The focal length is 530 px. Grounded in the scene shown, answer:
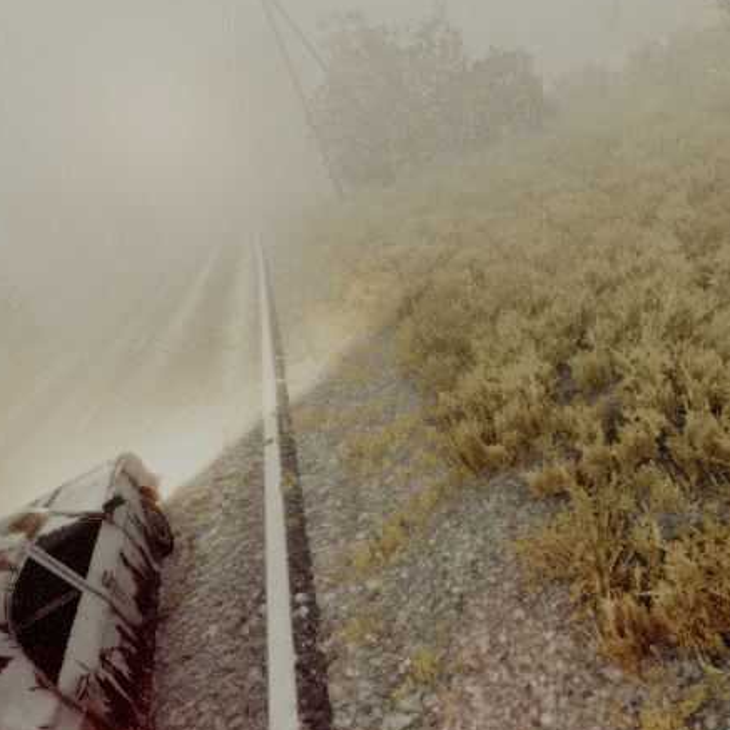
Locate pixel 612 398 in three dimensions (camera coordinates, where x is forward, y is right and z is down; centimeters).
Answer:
(451, 216, 28)

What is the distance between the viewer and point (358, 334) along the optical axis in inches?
348

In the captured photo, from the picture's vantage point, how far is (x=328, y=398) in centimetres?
717

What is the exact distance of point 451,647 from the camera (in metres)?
3.29

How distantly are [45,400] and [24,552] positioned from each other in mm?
12746

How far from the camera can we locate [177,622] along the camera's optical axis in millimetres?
4363

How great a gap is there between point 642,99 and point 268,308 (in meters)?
13.6

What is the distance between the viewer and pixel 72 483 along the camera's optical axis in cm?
506

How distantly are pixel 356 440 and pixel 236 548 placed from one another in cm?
153

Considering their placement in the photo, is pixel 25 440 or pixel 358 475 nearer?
pixel 358 475

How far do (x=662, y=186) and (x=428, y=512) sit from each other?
6931mm

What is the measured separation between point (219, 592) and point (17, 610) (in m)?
1.48

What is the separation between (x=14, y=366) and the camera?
22.2 m

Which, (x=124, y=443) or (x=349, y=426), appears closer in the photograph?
(x=349, y=426)

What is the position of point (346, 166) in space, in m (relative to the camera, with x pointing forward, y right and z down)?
(23.34, -0.76, -8.91)

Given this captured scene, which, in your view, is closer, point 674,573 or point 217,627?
point 674,573

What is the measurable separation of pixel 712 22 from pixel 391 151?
88.5 ft

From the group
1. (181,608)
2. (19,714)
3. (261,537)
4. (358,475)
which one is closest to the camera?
(19,714)

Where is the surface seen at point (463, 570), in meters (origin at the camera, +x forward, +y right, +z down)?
(3.73, 0.69, 1.39)

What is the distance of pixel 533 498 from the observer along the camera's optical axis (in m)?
3.97

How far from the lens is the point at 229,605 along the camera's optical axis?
14.1 ft

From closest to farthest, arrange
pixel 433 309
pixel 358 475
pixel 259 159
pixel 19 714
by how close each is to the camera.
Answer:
pixel 19 714, pixel 358 475, pixel 433 309, pixel 259 159

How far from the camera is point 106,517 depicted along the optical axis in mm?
4178
